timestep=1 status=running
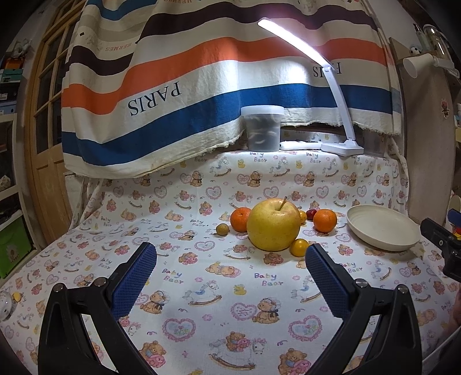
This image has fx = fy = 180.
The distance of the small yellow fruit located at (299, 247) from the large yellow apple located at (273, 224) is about 2.2 in.
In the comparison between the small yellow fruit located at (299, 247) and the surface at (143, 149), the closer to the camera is the small yellow fruit located at (299, 247).
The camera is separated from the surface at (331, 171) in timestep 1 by 14.9 in.
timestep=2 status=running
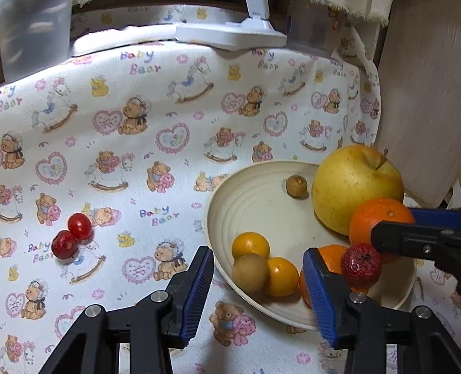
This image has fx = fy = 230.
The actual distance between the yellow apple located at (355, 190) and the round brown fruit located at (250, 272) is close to 4.1 in.
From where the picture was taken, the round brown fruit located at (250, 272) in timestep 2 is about 5.5 in away.
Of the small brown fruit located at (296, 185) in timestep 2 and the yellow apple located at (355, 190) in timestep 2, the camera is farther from the small brown fruit.
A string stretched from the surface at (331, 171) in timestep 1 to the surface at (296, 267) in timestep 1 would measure 10.4 in.
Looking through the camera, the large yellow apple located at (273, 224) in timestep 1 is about 9.9 in away.
